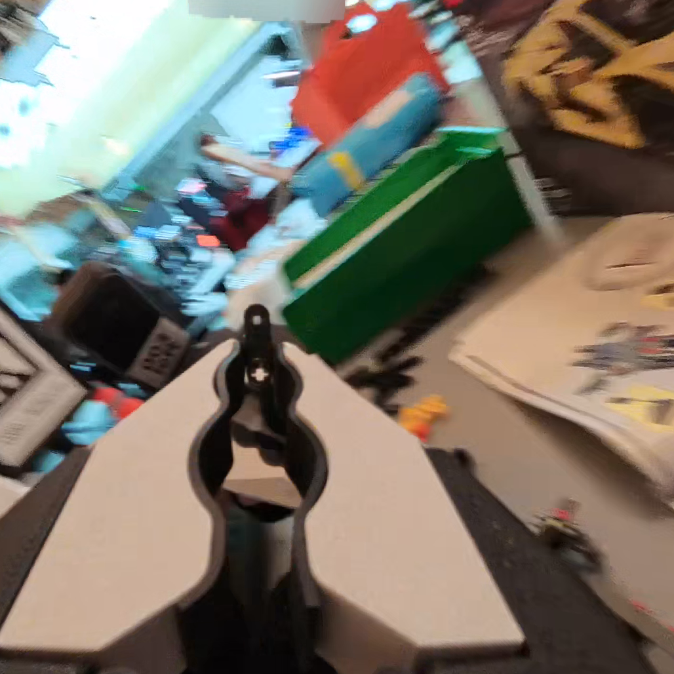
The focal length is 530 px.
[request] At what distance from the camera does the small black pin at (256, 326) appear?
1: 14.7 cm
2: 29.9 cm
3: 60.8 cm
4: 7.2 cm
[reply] 1: 14.7 cm
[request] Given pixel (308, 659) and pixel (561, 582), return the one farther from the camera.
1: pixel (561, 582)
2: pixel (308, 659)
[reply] 2: pixel (308, 659)
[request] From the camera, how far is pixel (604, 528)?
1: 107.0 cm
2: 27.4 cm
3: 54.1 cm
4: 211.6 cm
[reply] 2: 27.4 cm
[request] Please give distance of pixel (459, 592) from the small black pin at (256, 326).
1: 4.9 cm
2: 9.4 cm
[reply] 2: 9.4 cm
